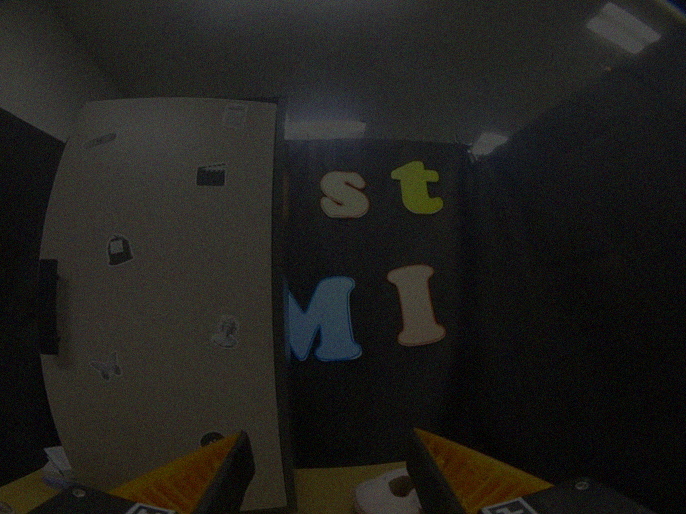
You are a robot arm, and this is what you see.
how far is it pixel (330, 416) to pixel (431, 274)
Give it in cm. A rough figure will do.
63

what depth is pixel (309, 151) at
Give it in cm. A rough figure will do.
128

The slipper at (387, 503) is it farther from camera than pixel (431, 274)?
no

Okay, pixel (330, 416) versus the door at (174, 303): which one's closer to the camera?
door at (174, 303)

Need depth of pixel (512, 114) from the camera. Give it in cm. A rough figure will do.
245

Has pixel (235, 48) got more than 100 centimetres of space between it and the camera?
yes

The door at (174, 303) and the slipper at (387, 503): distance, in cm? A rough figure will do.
53

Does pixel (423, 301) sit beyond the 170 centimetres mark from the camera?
no

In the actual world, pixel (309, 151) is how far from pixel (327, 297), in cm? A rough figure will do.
69

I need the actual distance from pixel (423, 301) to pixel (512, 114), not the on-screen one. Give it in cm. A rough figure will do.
253

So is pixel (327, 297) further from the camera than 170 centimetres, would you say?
no

